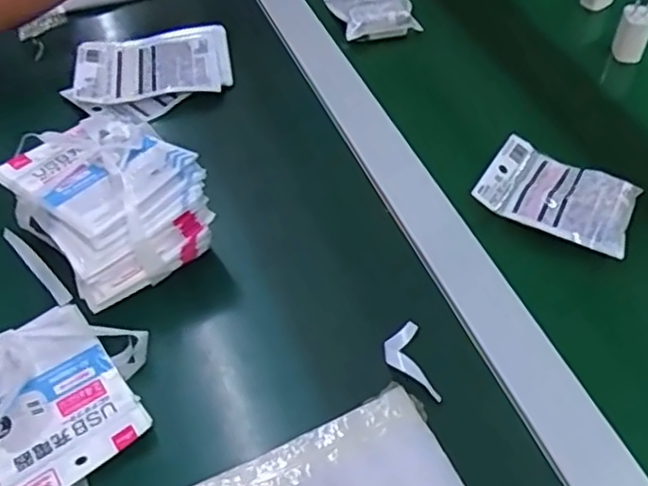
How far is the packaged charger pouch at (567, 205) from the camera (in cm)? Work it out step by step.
Edge pixels: (487, 167), (628, 225)
Physical size ≈ 13.7 cm
Apparent size = √((628 − 487)² + (225 − 167)²) = 152 px
Focal length ≈ 660 px
Distance from the camera = focal length × physical size / apparent size = 660 × 13.7 / 152 = 59.5 cm
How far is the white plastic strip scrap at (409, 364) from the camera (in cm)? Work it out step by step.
Edge pixels: (410, 321), (437, 402)
Physical size ≈ 6.2 cm
Apparent size = √((437 − 410)² + (402 − 321)²) = 85 px
Distance from the camera = focal length × physical size / apparent size = 660 × 6.2 / 85 = 48.1 cm
